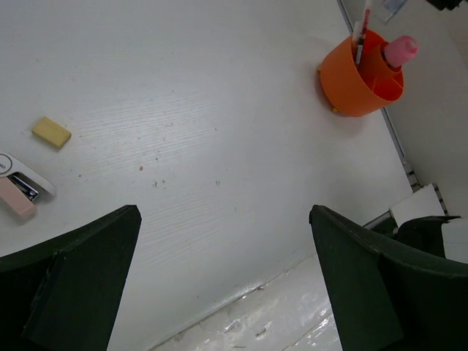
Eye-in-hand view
Operator: Give me the width of the tiny tan eraser cube at column 46, row 129, please. I need it in centimeters. Reply in plain English.
Robot: 2.2 cm, roughly.
Operator: Along the viewing direction, how far away is the tiny tan eraser cube at column 46, row 129, in centimeters? Reply in plain English.
Robot: Around 31.2 cm.
